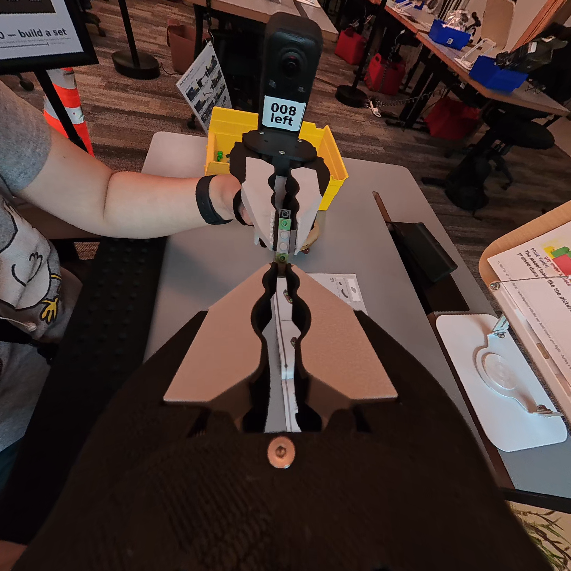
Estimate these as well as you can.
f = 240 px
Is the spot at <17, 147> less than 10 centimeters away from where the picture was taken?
No.
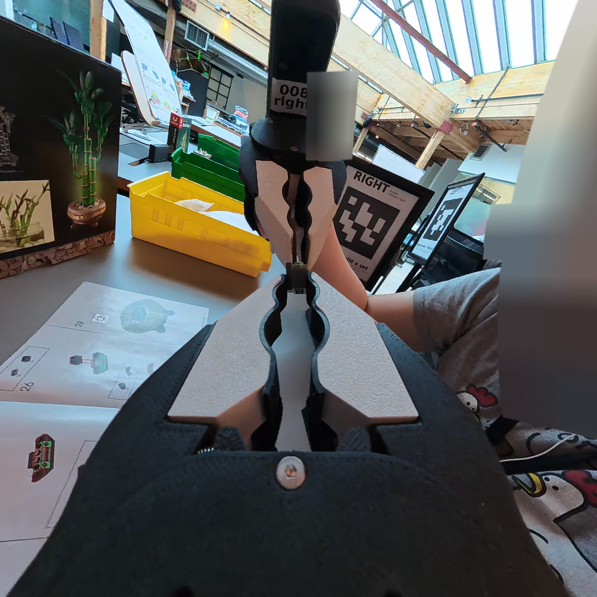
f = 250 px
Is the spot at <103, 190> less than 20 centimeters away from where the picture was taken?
No.
